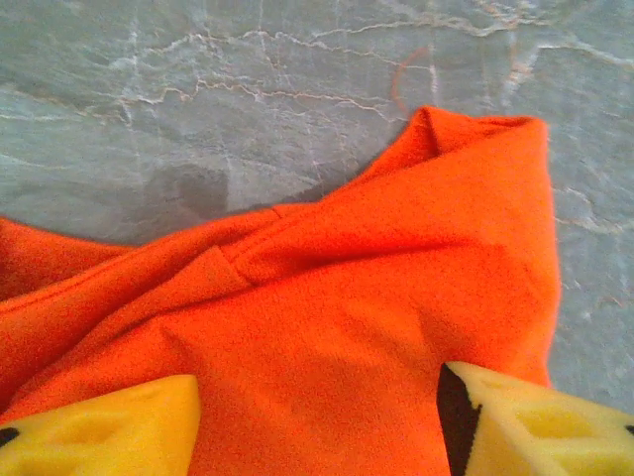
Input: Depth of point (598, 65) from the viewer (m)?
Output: Roughly 0.162 m from the viewpoint.
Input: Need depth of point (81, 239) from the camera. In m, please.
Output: Its depth is about 0.106 m.
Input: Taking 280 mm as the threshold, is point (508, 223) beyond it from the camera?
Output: No.
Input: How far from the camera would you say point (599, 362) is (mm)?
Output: Roughly 178 mm.
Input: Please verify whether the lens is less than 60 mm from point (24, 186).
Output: No.
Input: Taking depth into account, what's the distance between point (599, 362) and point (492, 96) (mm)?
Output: About 132 mm apart.
